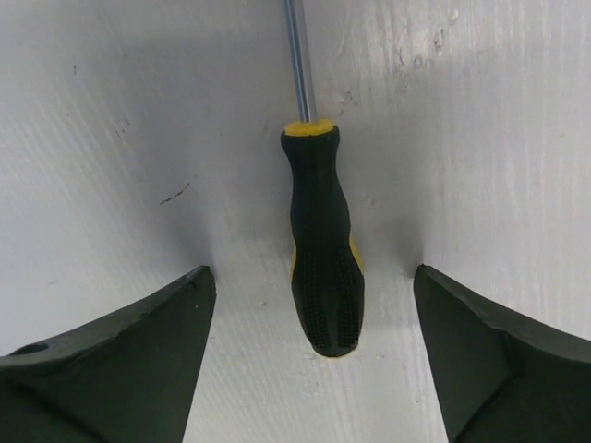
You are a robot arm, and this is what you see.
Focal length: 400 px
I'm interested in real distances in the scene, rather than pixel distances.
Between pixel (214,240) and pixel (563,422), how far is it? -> 0.115 m.
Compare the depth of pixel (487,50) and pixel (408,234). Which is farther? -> Pixel (408,234).
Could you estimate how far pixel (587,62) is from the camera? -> 0.112 m.
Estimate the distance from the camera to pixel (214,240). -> 0.146 m.
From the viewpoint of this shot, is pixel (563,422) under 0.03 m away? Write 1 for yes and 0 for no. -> 0
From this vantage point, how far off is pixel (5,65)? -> 0.120 m.
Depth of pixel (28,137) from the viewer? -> 0.130 m.
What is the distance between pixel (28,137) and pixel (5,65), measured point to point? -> 0.021 m.
